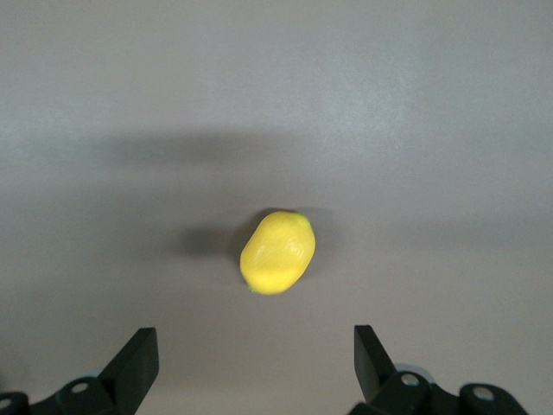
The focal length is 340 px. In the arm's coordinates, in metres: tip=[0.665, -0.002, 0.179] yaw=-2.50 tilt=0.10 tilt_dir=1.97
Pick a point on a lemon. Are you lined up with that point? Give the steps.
Lemon: pixel (277, 254)
Going straight down, the gripper lands at: (268, 247)
Error right in the image ≈ 0.008 m
Error up in the image ≈ -0.007 m
Image right, in the arm's axes = (cos(yaw), sin(yaw)) = (cos(-2.50), sin(-2.50)) = (-0.801, -0.598)
Image up, in the arm's axes = (-sin(yaw), cos(yaw)) = (0.598, -0.801)
Move = error right × image right + error up × image up = 0.008 × (-0.801, -0.598) + (-0.007) × (0.598, -0.801) = (-0.011, 0.001) m
Target = tip + move = (0.665, -0.002) + (-0.011, 0.001) = (0.654, -0.001) m
Distance to move = √((-0.011)² + 0.001²) = 0.011 m
Lined up (within 0.02 m)? 0.011 < 0.02, so yes
